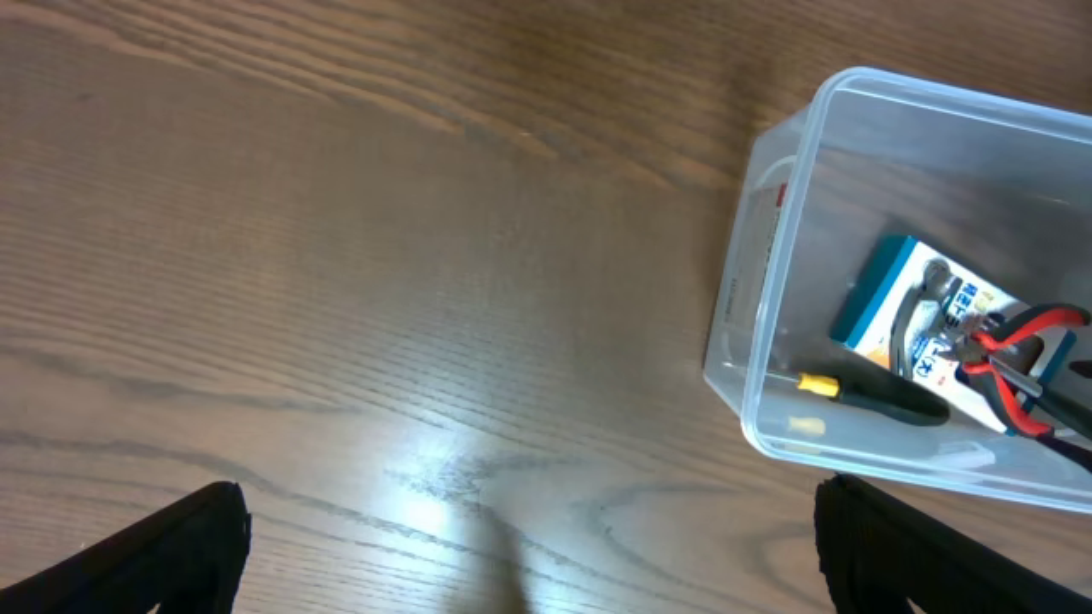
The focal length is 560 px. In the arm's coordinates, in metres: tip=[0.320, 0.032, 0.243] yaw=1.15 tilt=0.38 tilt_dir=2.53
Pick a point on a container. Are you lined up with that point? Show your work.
Container: pixel (949, 164)
Going straight down, the gripper lands at: (516, 327)
Offset right in the picture ≈ 0.275 m
Offset up in the picture ≈ 0.108 m
Picture right, in the arm's axes = (cos(yaw), sin(yaw)) = (cos(1.15), sin(1.15)) = (0.408, 0.913)
Picture up, in the arm's axes = (-sin(yaw), cos(yaw)) = (-0.913, 0.408)
Move = offset right * picture right + offset up * picture up = 0.275 * (0.408, 0.913) + 0.108 * (-0.913, 0.408) = (0.014, 0.295) m
Target = tip + move = (0.320, 0.032) + (0.014, 0.295) = (0.334, 0.327) m
Length of the move = sqrt(0.014^2 + 0.295^2) = 0.295 m
Lined up (within 0.02 m)? 0.295 >= 0.02, so no
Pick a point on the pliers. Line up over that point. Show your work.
Pliers: pixel (992, 374)
Going straight down, the gripper lands at: (516, 327)
Offset right in the picture ≈ 0.281 m
Offset up in the picture ≈ -0.021 m
Picture right, in the arm's axes = (cos(yaw), sin(yaw)) = (cos(1.15), sin(1.15)) = (0.408, 0.913)
Picture up, in the arm's axes = (-sin(yaw), cos(yaw)) = (-0.913, 0.408)
Move = offset right * picture right + offset up * picture up = 0.281 * (0.408, 0.913) + (-0.021) * (-0.913, 0.408) = (0.134, 0.248) m
Target = tip + move = (0.320, 0.032) + (0.134, 0.248) = (0.454, 0.280) m
Length of the move = sqrt(0.134^2 + 0.248^2) = 0.282 m
Lined up before moving (within 0.02 m)? 0.282 >= 0.02, so no
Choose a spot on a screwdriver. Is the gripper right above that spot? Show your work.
Screwdriver: pixel (900, 399)
Going straight down, the gripper lands at: (516, 327)
Offset right in the picture ≈ 0.251 m
Offset up in the picture ≈ -0.045 m
Picture right, in the arm's axes = (cos(yaw), sin(yaw)) = (cos(1.15), sin(1.15)) = (0.408, 0.913)
Picture up, in the arm's axes = (-sin(yaw), cos(yaw)) = (-0.913, 0.408)
Move = offset right * picture right + offset up * picture up = 0.251 * (0.408, 0.913) + (-0.045) * (-0.913, 0.408) = (0.143, 0.211) m
Target = tip + move = (0.320, 0.032) + (0.143, 0.211) = (0.463, 0.243) m
Length of the move = sqrt(0.143^2 + 0.211^2) = 0.255 m
Lined up (within 0.02 m)? 0.255 >= 0.02, so no
